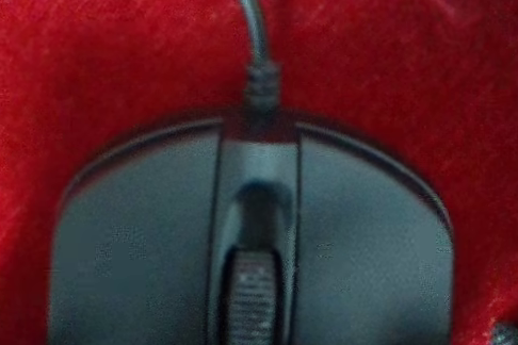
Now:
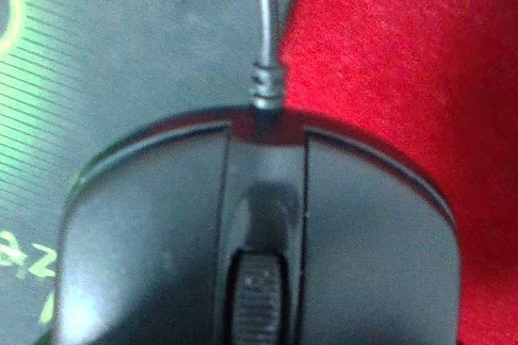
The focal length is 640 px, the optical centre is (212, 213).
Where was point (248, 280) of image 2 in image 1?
moved
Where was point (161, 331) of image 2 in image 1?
moved
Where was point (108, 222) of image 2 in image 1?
moved
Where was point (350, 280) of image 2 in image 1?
moved
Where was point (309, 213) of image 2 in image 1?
moved
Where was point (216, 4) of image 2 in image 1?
out of view
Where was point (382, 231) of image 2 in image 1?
moved
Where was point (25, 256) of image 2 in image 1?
out of view
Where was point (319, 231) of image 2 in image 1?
moved
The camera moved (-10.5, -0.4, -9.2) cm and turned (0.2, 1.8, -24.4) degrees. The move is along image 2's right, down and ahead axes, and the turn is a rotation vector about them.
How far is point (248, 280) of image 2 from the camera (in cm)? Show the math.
In image 1: it moved, so can't triangulate
Estimated depth ≈ 8.6 cm
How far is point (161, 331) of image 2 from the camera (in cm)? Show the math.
In image 1: it moved, so can't triangulate
Estimated depth ≈ 8.8 cm
